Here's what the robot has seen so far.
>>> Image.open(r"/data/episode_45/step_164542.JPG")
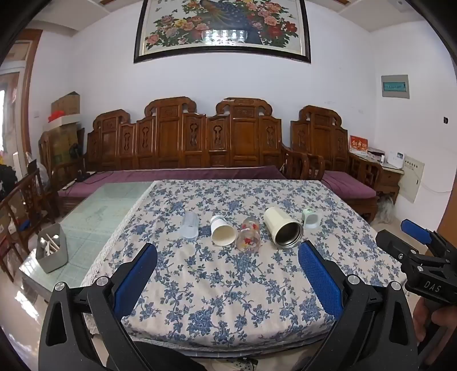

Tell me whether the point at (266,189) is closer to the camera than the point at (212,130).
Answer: yep
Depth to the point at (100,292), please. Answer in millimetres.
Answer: approx. 55 mm
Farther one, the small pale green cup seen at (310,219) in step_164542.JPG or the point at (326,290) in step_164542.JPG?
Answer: the small pale green cup seen at (310,219) in step_164542.JPG
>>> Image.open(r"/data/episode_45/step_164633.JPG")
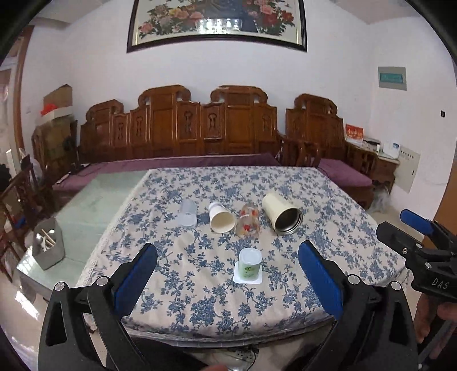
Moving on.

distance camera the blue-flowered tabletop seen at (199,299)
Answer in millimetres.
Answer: approx. 305 mm
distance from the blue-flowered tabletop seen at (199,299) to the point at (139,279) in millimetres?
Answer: approx. 276 mm
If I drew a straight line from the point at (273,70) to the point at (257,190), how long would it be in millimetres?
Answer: approx. 1355 mm
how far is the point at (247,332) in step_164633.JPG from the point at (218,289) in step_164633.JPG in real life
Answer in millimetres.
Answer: approx. 113 mm
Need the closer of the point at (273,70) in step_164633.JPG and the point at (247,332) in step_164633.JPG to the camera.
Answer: the point at (247,332) in step_164633.JPG
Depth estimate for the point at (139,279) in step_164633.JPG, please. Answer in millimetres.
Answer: approx. 83 mm
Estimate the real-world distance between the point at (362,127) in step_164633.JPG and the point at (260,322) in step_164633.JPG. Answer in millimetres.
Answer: approx. 2252 mm
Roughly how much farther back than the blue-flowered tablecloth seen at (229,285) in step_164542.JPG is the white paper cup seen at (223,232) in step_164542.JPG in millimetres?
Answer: approx. 118 mm
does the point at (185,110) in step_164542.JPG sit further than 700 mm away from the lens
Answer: yep
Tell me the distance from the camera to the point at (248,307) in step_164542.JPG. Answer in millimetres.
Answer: approx. 308 mm
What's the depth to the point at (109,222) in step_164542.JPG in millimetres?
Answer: approx. 562 mm
